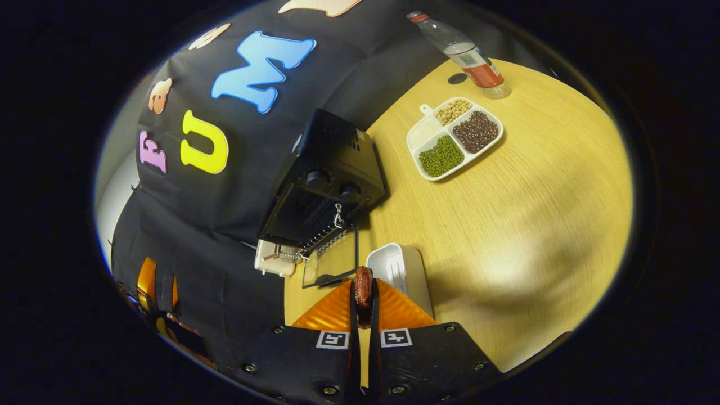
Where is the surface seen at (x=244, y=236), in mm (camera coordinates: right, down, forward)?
(-664, 194, 851)

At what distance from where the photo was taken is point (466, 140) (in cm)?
20.1

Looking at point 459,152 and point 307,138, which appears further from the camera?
point 307,138

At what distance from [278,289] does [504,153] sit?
4.279 feet

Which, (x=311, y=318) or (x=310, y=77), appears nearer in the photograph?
(x=311, y=318)

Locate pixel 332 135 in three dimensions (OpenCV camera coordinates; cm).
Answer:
(-5.6, -15.7, 32.3)

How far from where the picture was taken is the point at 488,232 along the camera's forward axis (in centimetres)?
16.0

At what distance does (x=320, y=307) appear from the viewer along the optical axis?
9.2 cm

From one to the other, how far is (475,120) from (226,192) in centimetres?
96.6

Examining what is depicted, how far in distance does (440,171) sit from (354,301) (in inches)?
8.44

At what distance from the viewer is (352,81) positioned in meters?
0.39

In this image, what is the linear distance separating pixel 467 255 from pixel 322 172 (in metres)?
0.24

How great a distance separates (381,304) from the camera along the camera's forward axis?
0.10 m

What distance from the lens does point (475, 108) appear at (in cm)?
18.8

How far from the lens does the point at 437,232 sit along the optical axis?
0.22 meters

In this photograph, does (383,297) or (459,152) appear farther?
(459,152)

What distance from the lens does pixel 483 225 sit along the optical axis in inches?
6.62
